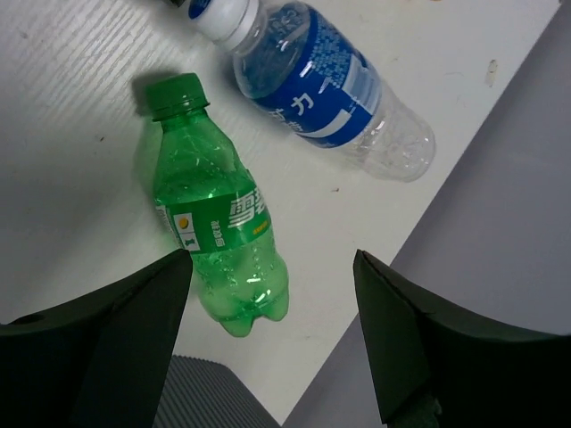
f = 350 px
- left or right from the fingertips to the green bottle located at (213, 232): left
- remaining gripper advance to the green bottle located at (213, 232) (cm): 3.3
